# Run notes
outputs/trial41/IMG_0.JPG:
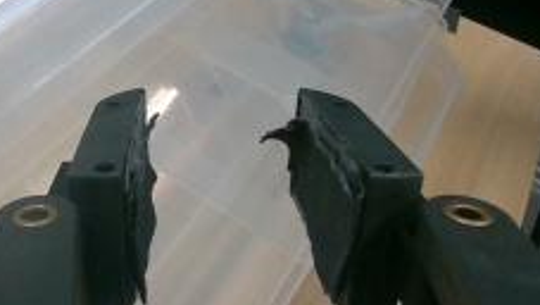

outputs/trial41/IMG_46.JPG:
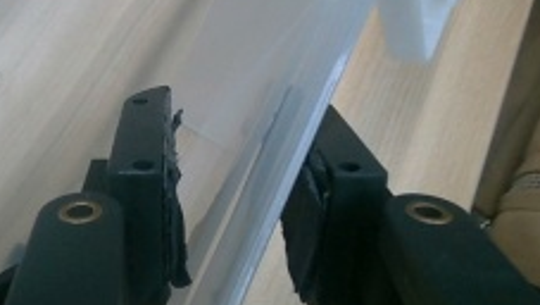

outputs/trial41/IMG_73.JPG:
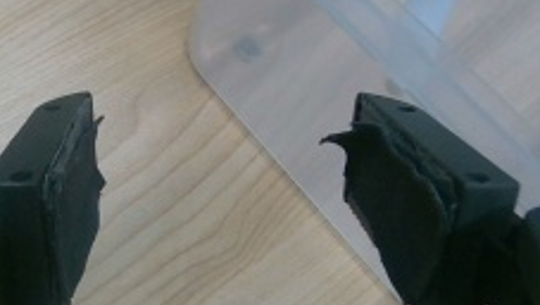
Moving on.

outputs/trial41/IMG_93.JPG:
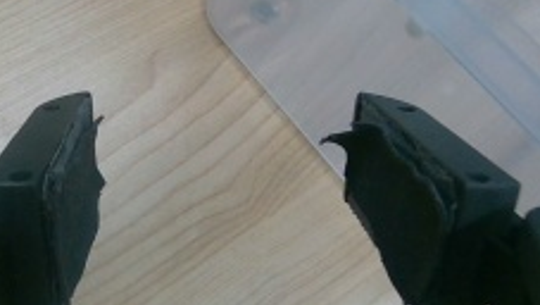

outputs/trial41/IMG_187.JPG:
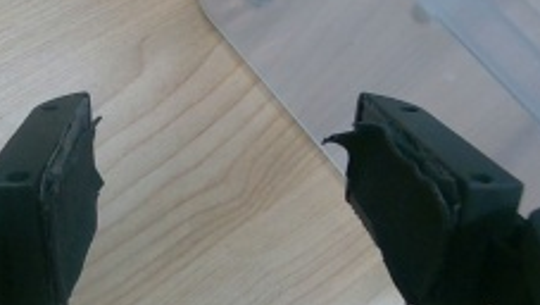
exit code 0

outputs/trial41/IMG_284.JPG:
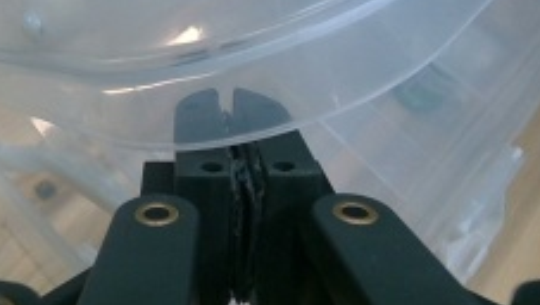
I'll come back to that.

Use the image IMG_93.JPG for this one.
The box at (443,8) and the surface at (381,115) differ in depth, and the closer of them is the surface at (381,115).
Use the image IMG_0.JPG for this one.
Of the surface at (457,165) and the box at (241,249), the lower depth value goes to the box at (241,249).
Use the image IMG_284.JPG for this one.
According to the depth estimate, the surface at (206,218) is 9 centimetres from the camera.
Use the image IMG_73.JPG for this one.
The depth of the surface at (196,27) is 21 centimetres.
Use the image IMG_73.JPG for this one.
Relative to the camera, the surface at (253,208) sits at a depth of 21 centimetres.
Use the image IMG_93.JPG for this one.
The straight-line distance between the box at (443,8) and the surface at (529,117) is 3 centimetres.
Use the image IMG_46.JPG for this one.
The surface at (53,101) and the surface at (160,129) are 8 centimetres apart.
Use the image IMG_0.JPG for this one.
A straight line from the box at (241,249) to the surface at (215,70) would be 17 centimetres long.
